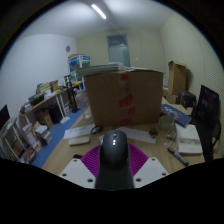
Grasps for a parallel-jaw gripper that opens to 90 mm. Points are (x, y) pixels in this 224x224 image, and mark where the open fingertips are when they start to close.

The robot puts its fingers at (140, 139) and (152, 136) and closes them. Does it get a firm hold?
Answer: No

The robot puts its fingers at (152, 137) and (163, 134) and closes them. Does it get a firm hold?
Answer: No

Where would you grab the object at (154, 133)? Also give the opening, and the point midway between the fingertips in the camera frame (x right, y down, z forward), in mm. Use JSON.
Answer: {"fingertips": [[145, 133], [161, 133]], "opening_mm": 90, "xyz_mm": [220, 116, 419]}

